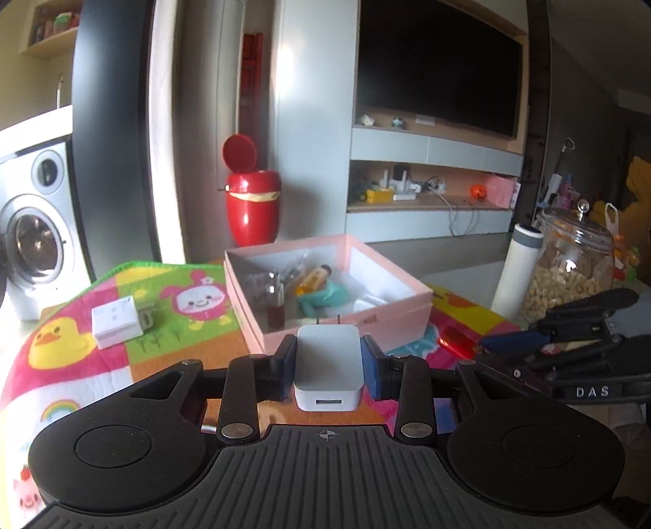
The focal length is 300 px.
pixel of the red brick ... No red brick visible.
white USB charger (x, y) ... (x=327, y=366)
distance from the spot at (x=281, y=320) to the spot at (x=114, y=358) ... 8.4 inches.
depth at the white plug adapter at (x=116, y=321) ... 12.1 inches.
